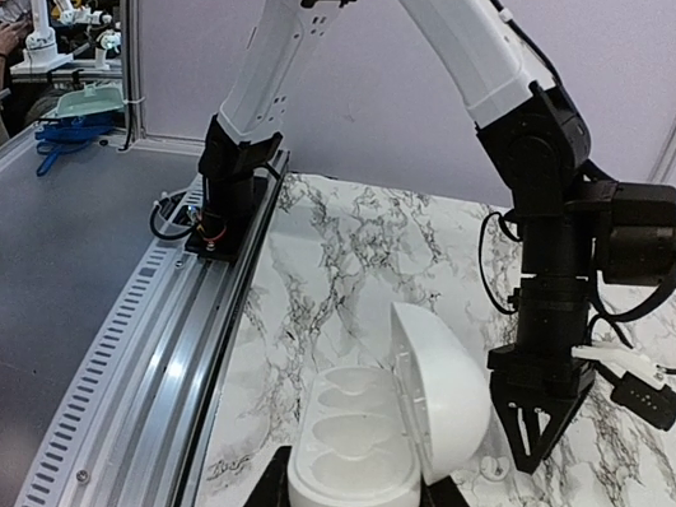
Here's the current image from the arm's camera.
Input: how far behind the spot at pixel (660, 359), depth-wise, is the spot at pixel (385, 212)? Use a full sentence.
Output: Subtracting the depth of the spot at pixel (660, 359) from that of the spot at pixel (385, 212) gives 7.2 inches.
Input: Depth of the spot at pixel (280, 162) minus depth of the spot at pixel (14, 452)? Use a full sentence.
Output: Seen from the camera, the spot at pixel (280, 162) lies further off than the spot at pixel (14, 452) by about 18.0 inches.
Input: For this image, determine the depth of the spot at pixel (35, 57). Use a full sentence.
Output: From the viewpoint of this photo, the spot at pixel (35, 57) is 38.4 inches away.
Input: From the camera's point of view, is the spot at pixel (569, 251) or the spot at pixel (190, 303) farther away? Use a full sentence.
Output: Between the spot at pixel (190, 303) and the spot at pixel (569, 251), the one lying at greater depth is the spot at pixel (190, 303).
